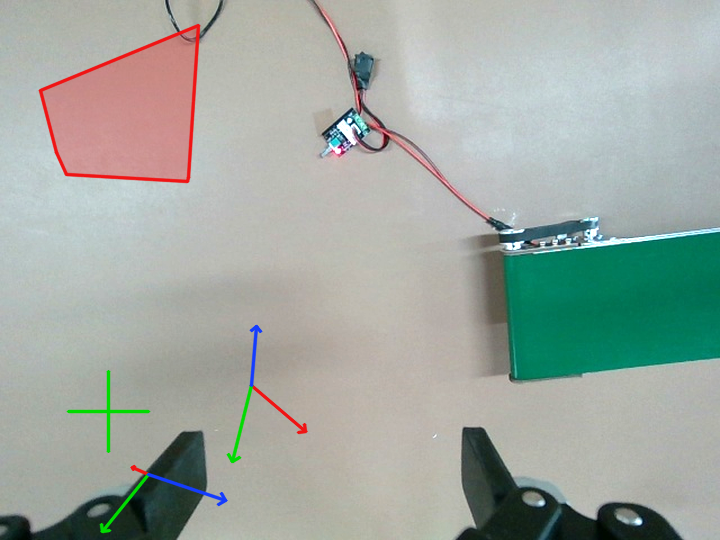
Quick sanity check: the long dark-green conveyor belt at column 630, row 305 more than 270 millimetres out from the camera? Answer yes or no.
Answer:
yes
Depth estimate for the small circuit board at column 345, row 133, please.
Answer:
515 millimetres
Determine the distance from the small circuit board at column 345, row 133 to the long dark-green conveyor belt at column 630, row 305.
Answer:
381 millimetres
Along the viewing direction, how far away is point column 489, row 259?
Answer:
551 millimetres
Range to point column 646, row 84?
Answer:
509 millimetres
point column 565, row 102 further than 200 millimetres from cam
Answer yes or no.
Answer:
yes
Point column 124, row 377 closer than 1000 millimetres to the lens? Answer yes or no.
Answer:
yes
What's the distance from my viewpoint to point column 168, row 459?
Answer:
127 millimetres
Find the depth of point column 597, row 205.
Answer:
536 millimetres
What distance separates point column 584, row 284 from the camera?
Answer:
485 millimetres
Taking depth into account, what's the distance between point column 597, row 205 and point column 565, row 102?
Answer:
130 millimetres
